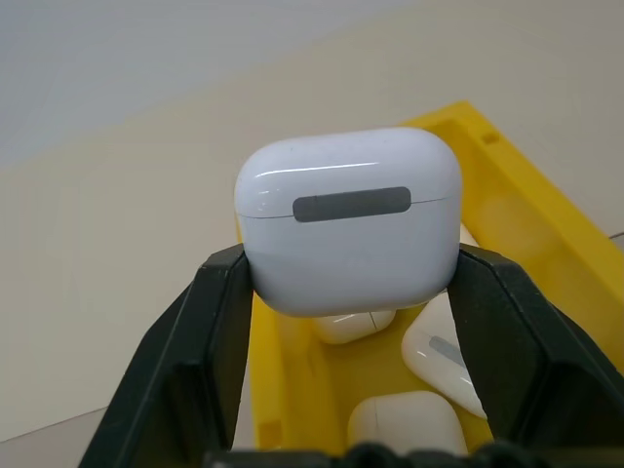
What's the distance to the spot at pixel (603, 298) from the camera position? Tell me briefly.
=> Looking through the camera, the spot at pixel (603, 298) is about 4.3 inches away.
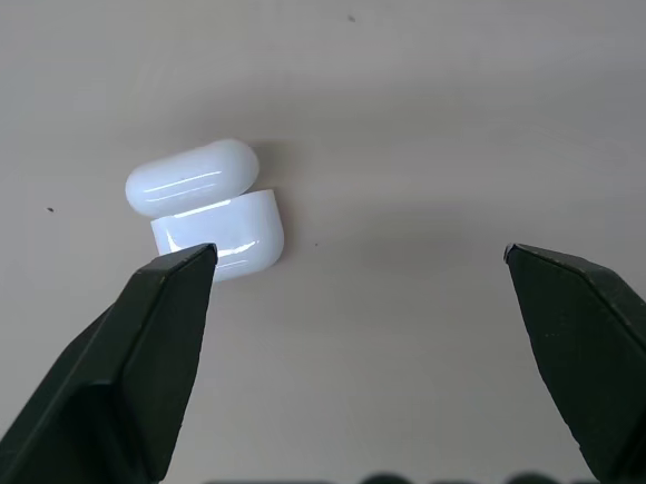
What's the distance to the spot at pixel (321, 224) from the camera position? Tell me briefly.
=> Looking through the camera, the spot at pixel (321, 224) is about 6.7 inches away.
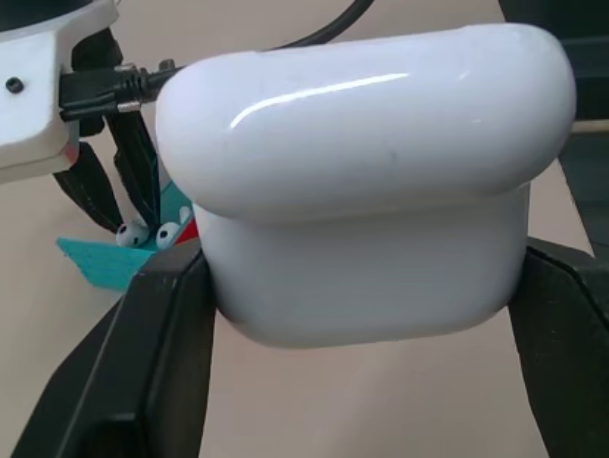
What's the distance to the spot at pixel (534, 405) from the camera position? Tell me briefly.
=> Looking through the camera, the spot at pixel (534, 405) is about 3.4 inches away.
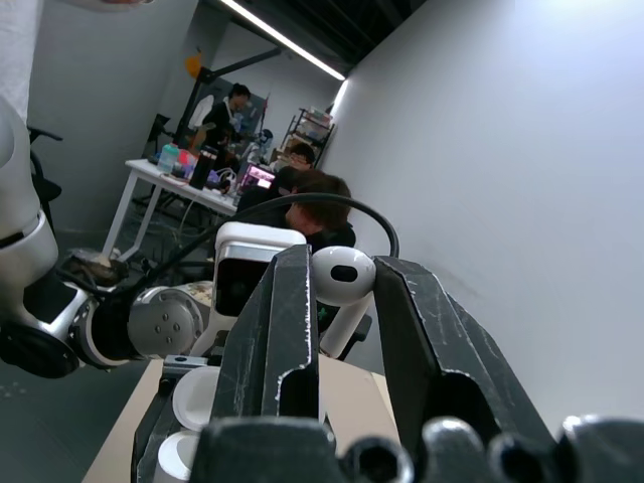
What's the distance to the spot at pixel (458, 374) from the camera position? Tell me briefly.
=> Looking through the camera, the spot at pixel (458, 374) is about 2.4 inches away.
